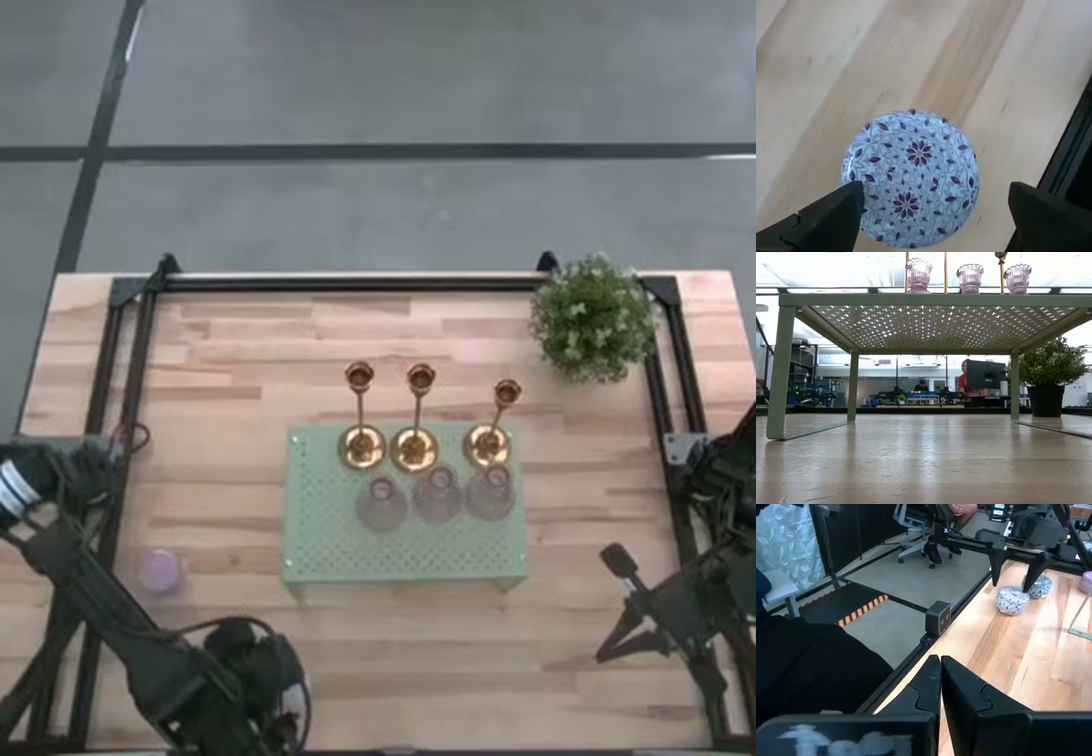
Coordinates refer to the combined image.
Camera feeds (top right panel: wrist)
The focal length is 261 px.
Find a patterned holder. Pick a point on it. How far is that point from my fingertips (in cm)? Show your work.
Where the fingertips would meet: pixel (937, 192), depth ≈ 11.0 cm
Patterned holder: pixel (912, 178), depth ≈ 11.4 cm
Ahead = object depth - fingertip depth = 11.4 - 11.0 = 0.4 cm
Right of the fingertips ≈ -1.1 cm
Down from the fingertips ≈ -0.5 cm
Total distance = √(ahead² + right² + down²) = √(0.4² + (-1.1)² + (-0.5)²) = 1.3 cm
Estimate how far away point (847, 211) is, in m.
0.088
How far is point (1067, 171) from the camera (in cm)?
17.1
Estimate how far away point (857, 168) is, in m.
0.111
